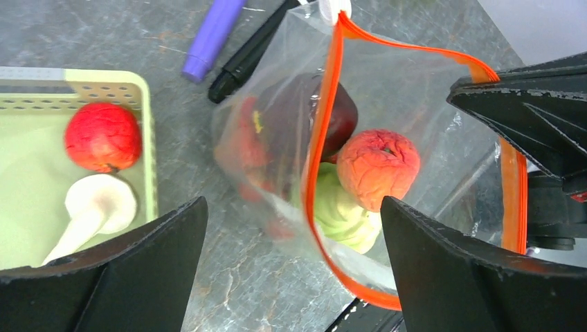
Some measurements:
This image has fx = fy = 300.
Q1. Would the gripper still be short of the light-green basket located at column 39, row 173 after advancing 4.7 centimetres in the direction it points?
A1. yes

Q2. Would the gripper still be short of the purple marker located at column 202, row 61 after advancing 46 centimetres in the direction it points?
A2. no

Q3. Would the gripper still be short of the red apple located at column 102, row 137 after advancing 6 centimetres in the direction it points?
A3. yes

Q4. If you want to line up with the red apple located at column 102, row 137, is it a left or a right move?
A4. Easy: left.

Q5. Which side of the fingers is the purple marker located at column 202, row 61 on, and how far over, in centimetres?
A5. Just about 10.6 centimetres left.

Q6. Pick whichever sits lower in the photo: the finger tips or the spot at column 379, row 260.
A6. In the photo, the spot at column 379, row 260 appears lower than the finger tips.

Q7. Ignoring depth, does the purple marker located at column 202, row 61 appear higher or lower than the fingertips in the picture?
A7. The purple marker located at column 202, row 61 is higher in the picture.

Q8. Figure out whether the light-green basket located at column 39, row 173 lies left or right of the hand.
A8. Left, as far as I can tell.

